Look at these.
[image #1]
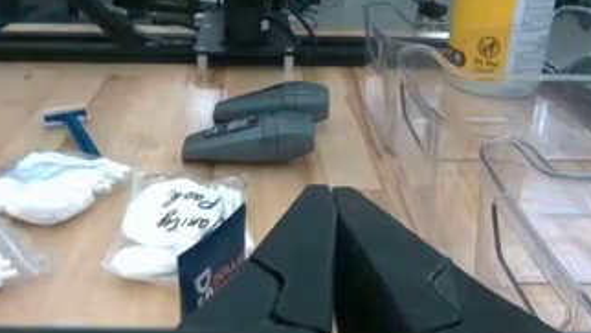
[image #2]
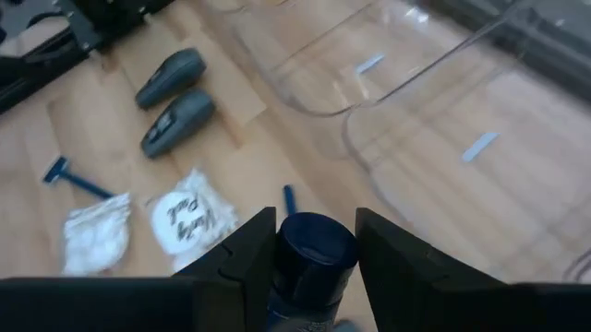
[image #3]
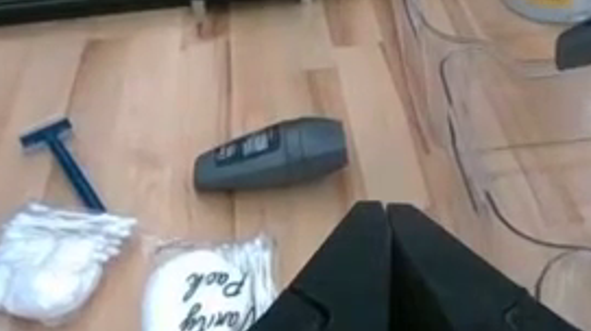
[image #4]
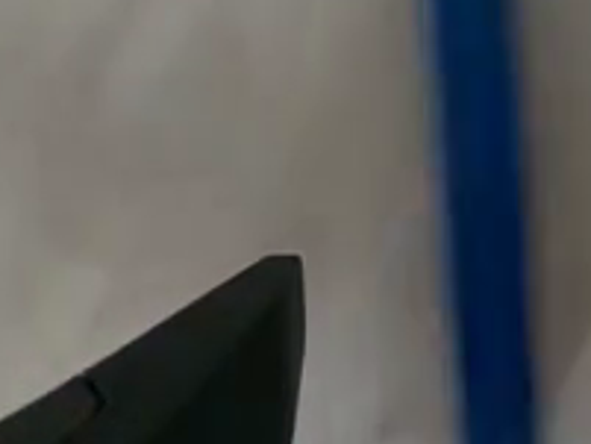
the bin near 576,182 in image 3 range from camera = 48.9 cm
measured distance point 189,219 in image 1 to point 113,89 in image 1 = 32.3 cm
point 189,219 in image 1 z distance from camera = 38.3 cm
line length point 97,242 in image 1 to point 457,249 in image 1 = 24.1 cm
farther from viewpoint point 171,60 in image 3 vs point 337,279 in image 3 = Point 171,60 in image 3
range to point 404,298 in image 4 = 12.3 cm
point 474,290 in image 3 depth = 7.5 cm
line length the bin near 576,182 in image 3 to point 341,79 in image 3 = 21.0 cm
